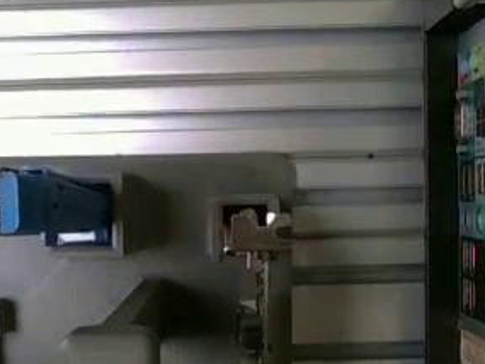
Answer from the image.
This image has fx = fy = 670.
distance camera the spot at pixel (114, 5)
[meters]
approximately 0.34 meters
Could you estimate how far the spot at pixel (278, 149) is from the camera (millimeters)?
approximately 343 millimeters
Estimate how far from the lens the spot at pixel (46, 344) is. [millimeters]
approximately 329 millimeters
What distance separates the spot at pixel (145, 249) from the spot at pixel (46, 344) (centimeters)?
approximately 7 centimeters
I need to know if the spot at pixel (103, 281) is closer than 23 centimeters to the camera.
no
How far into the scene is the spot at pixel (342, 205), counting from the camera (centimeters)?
approximately 34 centimeters
